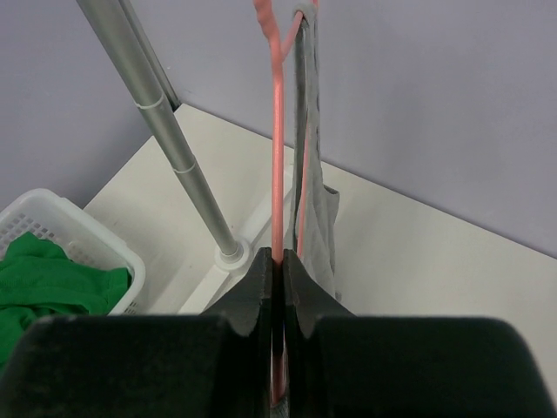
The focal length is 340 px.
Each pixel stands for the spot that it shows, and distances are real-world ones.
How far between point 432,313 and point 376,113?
0.941ft

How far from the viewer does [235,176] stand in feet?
2.033

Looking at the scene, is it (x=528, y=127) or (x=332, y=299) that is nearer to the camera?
(x=332, y=299)

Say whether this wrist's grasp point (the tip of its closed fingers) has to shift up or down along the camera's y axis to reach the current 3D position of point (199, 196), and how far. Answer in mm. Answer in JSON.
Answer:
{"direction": "up", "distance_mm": 36}

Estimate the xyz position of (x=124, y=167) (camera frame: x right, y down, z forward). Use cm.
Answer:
(-30.6, -8.7, 65.6)

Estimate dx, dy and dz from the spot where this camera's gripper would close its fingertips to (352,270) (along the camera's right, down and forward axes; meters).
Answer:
(0.108, 0.068, 0.366)

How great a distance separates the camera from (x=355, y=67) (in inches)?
16.16

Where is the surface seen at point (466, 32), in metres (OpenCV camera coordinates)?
(0.171, -0.166, 0.311)

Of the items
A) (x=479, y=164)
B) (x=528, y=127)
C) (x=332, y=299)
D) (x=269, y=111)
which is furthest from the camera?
(x=269, y=111)

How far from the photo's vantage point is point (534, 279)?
482 mm

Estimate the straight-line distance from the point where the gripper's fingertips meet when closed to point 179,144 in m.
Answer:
0.174

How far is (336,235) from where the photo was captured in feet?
1.786

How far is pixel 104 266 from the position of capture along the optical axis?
1.707 feet

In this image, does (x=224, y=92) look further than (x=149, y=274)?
Yes

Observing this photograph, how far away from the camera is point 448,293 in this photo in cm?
48.5

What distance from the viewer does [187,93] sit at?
0.691 metres

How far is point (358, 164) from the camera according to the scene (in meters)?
0.572

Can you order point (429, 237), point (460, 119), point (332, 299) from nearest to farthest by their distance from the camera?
point (332, 299)
point (460, 119)
point (429, 237)

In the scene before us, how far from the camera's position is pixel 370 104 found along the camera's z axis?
1.465ft

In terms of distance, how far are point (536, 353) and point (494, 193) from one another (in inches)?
8.40

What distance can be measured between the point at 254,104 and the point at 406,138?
0.267 meters

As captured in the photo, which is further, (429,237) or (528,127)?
(429,237)

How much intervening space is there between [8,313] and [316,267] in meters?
0.353

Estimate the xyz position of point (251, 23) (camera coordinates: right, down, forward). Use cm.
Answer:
(-3.9, -24.8, 44.4)

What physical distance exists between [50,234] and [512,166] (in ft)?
2.238

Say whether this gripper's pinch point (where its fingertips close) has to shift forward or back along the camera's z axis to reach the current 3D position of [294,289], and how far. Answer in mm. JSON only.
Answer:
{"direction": "back", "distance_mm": 52}

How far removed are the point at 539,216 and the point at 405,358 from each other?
0.531m
